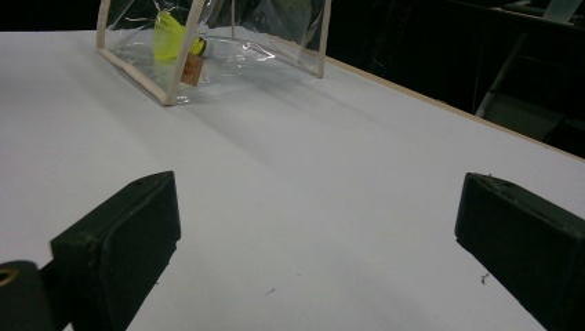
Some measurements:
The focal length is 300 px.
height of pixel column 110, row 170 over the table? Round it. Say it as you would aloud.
Zero centimetres.

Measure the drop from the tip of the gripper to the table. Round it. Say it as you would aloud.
Eight centimetres.

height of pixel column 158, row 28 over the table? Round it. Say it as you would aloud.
Six centimetres.

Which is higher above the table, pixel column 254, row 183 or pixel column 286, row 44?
Pixel column 286, row 44.

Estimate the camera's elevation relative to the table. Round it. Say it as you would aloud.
Fifteen centimetres.

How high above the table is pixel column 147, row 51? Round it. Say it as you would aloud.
Two centimetres.

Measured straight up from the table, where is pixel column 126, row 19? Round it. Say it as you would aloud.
Five centimetres.

